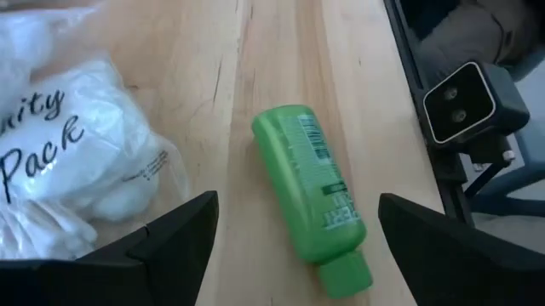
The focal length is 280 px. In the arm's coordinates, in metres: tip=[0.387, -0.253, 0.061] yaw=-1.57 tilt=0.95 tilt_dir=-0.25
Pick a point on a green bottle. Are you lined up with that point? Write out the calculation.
Green bottle: pixel (312, 195)
Going straight down, the gripper lands at: (269, 231)
Gap right in the image ≈ 0.012 m
Gap up in the image ≈ 0.010 m
Image right, in the arm's axes = (cos(yaw), sin(yaw)) = (cos(-1.57), sin(-1.57)) = (0.001, -1.000)
Image up, in the arm's axes = (-sin(yaw), cos(yaw)) = (1.000, 0.001)
Move = gap right · image right + gap up · image up = 0.012 · (0.001, -1.000) + 0.010 · (1.000, 0.001) = (0.010, -0.012) m
New position = tip + move = (0.387, -0.253) + (0.010, -0.012) = (0.397, -0.265) m
Distance to move = √(0.010² + (-0.012)²) = 0.016 m
Lined up (within 0.02 m)? 0.016 < 0.02, so yes
